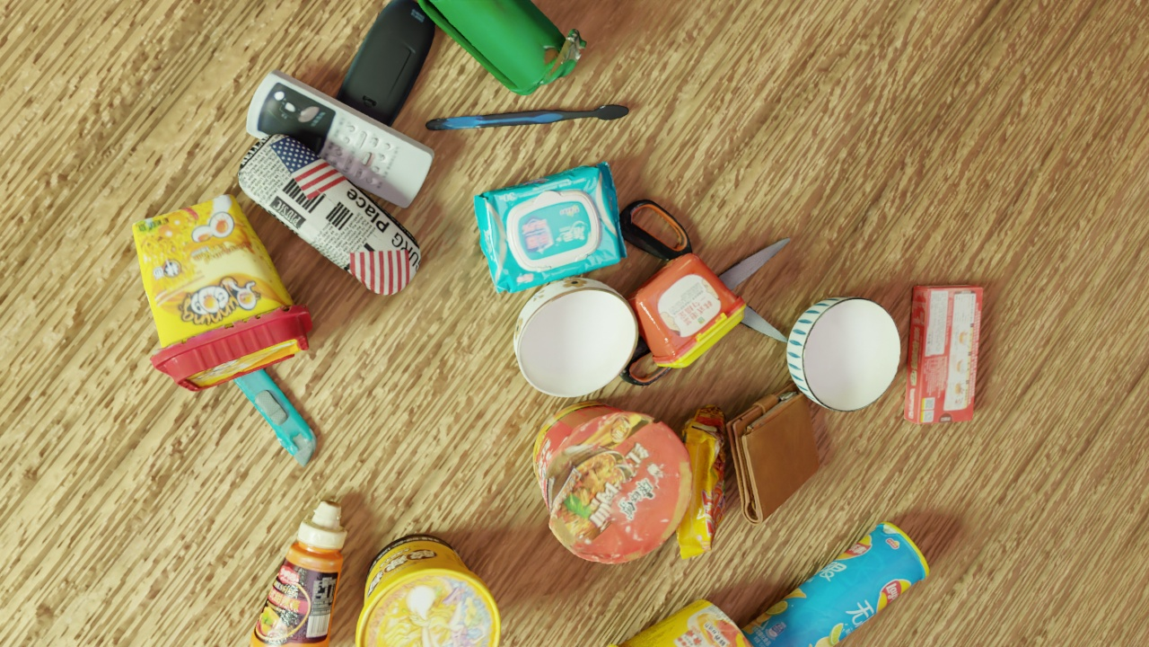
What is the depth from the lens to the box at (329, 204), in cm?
67.2
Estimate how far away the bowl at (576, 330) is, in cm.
75.4
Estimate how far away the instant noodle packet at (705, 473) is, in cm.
80.4
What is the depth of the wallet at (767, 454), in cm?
83.2
